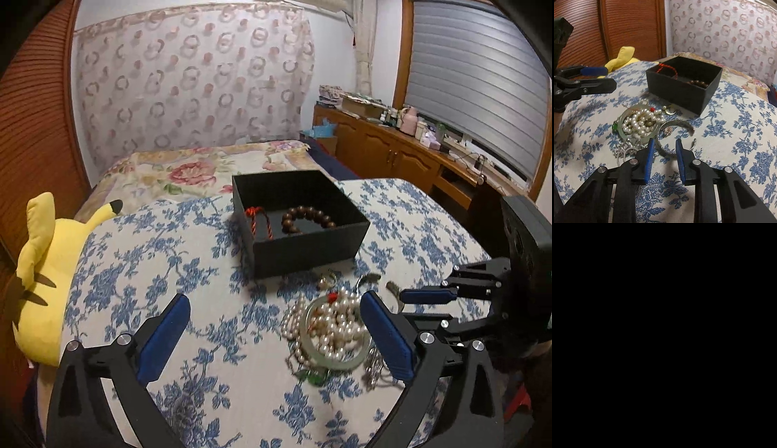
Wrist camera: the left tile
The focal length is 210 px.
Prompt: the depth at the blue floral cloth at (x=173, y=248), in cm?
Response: 24.1 cm

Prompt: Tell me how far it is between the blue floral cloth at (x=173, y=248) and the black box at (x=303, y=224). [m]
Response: 0.176 m

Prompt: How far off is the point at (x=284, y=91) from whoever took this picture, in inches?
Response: 70.1 in

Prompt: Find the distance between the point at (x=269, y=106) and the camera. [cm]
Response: 186.1 cm

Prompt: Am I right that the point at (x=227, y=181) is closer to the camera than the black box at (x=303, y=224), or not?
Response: no

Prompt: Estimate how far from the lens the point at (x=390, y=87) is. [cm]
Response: 146.1 cm

